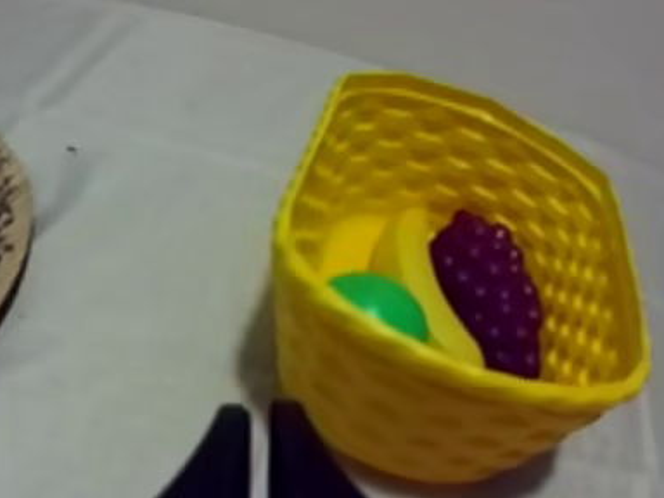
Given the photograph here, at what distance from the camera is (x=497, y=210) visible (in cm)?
42.9

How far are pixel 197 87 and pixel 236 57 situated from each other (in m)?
0.067

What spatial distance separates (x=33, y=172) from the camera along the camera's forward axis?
40.2 centimetres

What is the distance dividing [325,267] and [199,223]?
8.2 centimetres

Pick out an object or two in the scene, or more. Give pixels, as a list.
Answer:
- pear (379, 305)

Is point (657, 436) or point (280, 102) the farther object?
point (280, 102)

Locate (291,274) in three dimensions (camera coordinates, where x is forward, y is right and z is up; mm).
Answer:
(247, -15, -9)

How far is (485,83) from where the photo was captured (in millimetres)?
621

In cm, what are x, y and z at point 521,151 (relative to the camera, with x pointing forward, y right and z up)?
(40.5, 11.8, 6.1)

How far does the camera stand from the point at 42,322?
0.322 meters

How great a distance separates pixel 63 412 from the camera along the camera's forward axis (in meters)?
0.289

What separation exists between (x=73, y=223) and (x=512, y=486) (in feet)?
0.947

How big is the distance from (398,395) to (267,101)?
1.108 feet

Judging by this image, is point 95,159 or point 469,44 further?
point 469,44

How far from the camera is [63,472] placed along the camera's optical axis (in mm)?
267

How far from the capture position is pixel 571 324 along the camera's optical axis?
0.358 m

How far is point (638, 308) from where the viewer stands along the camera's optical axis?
0.294 m

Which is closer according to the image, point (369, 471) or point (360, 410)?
point (360, 410)
